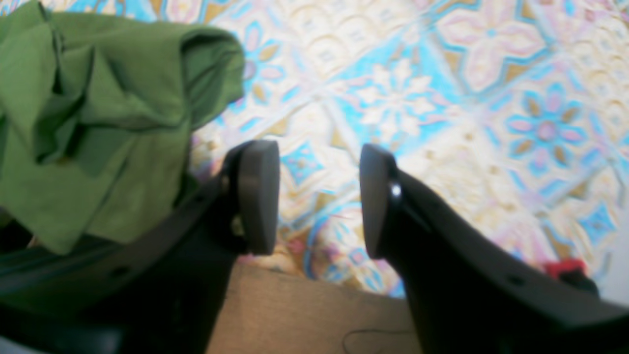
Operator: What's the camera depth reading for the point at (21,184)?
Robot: around 8.0 in
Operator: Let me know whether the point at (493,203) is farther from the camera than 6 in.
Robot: yes
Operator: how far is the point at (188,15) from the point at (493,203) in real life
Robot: around 11.5 in
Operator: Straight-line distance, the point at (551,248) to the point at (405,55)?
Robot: around 7.7 in
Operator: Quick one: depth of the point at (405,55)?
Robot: around 8.5 in
